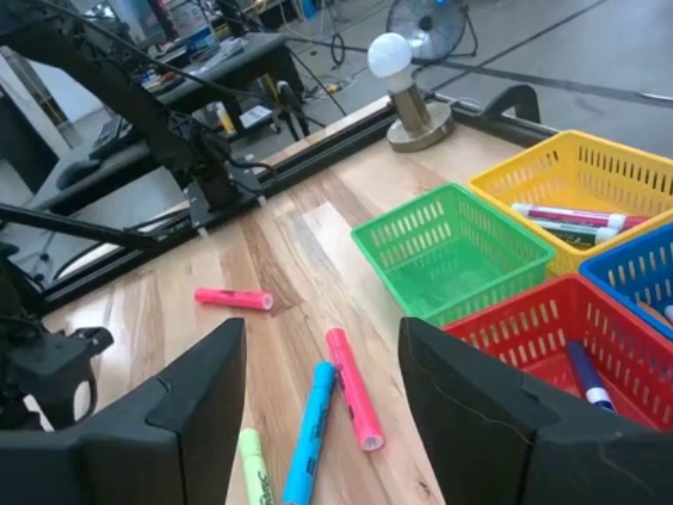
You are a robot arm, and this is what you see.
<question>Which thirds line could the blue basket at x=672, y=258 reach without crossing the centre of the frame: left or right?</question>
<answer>Right.</answer>
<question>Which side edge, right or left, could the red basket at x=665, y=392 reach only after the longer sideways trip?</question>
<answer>Left.</answer>
